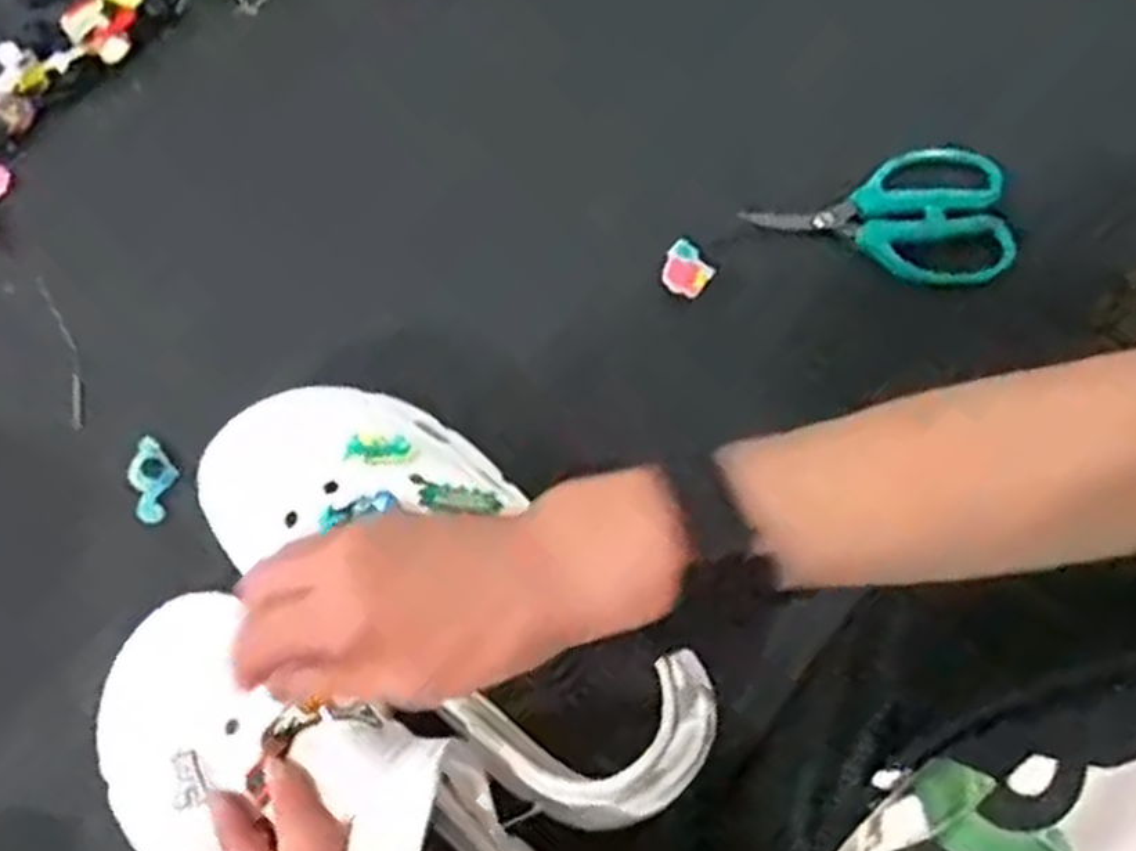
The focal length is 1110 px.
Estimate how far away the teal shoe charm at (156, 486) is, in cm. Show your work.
Edges: (163, 444), (136, 519)
Physical size ≈ 4.3 cm
Size in pixels = sqrt((163 - 136)^2 + (519 - 444)^2) = 80 px
Distance from the camera = focal length * physical size / size in pixels = 1110 * 4.3 / 80 = 59.7 cm
